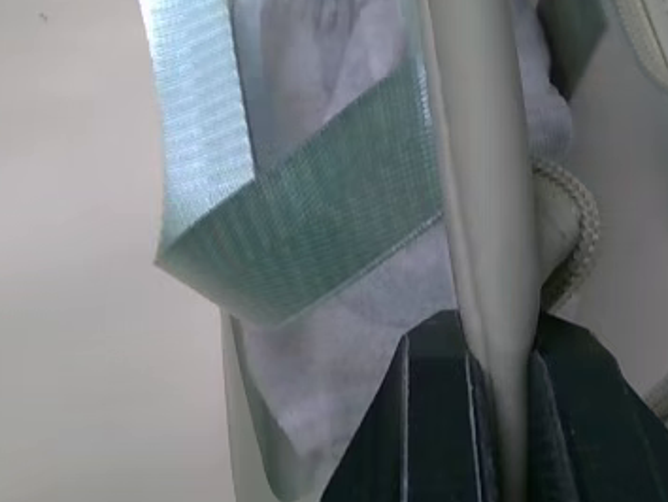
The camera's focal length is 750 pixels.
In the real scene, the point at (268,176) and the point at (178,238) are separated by 24 millimetres, point to point.
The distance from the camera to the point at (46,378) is 217 millimetres.
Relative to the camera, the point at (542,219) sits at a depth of 82 millimetres.
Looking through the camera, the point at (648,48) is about 99 millimetres away.
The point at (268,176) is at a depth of 116 millimetres.
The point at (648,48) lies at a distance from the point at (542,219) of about 35 millimetres.
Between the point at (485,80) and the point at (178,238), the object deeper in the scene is the point at (178,238).
